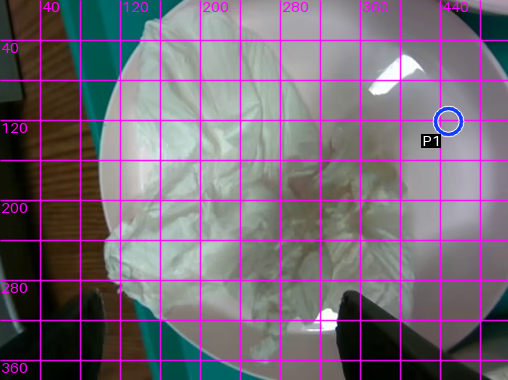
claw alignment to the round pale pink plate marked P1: Right: 8.9 cm, up: 3.1 cm
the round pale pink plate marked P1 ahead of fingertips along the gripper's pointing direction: 6.7 cm
